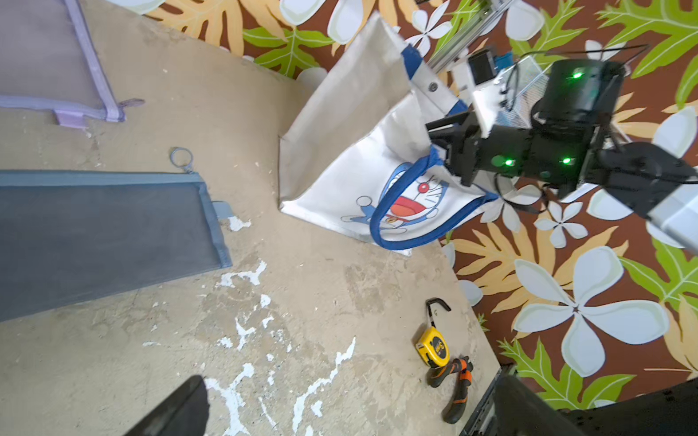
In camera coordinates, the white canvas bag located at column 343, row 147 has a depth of 38 centimeters.
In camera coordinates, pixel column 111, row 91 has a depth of 33 centimeters.
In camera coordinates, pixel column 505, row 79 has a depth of 35 centimeters.
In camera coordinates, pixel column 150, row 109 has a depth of 37 centimeters.
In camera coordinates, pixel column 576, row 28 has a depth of 63 centimeters.
